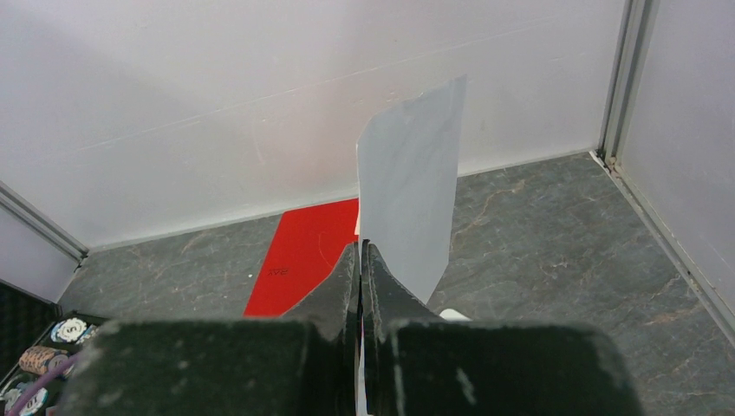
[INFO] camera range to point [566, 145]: 675 mm
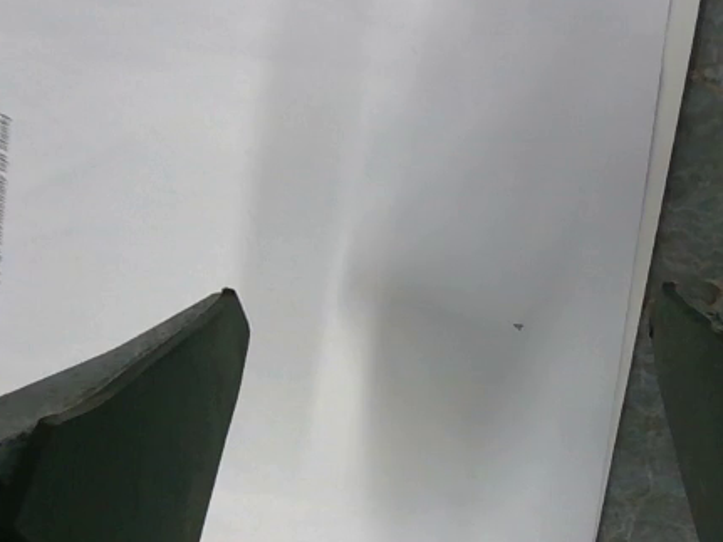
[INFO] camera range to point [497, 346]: 172 mm
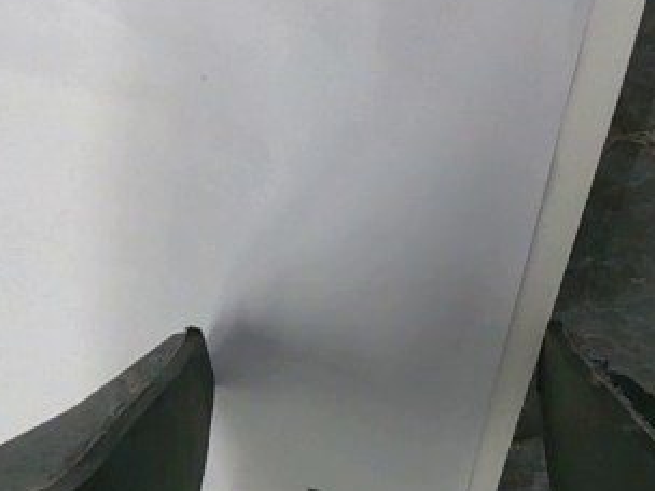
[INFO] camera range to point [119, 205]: 168 mm
